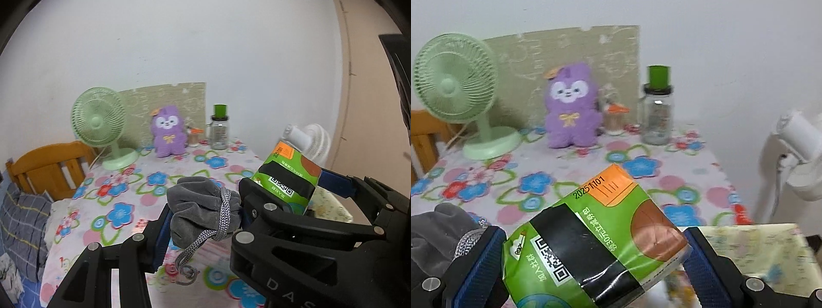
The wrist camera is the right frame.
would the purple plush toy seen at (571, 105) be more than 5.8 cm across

yes

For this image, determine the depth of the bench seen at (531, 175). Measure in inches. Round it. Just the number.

22

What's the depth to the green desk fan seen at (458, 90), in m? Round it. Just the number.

0.50

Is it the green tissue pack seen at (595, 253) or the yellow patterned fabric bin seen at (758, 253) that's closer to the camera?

green tissue pack

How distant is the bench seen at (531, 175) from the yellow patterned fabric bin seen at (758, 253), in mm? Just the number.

444

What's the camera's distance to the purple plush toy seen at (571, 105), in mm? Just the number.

619

